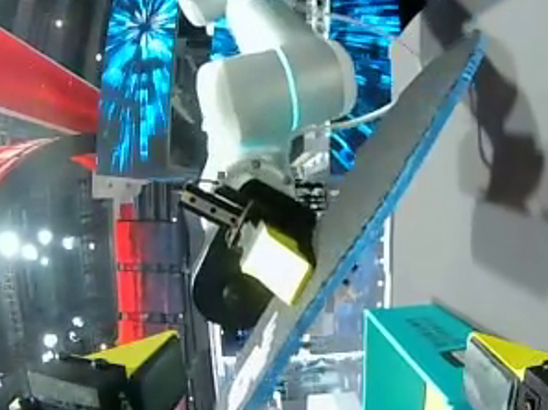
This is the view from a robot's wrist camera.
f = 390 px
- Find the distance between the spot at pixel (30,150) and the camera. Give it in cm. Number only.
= 446.9
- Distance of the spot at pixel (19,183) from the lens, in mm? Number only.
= 4341
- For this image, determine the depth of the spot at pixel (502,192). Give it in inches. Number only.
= 18.5
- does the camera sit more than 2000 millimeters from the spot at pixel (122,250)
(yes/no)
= yes
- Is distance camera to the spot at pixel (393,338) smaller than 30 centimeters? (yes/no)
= no
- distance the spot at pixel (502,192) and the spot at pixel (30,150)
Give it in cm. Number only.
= 543.3
